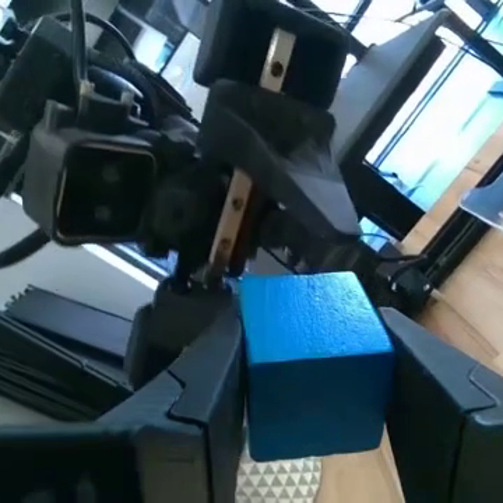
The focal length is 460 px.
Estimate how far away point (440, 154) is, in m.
3.032
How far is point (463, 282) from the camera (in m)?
0.621
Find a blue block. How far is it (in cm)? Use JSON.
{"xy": [317, 343], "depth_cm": 8.8}
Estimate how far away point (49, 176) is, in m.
0.165
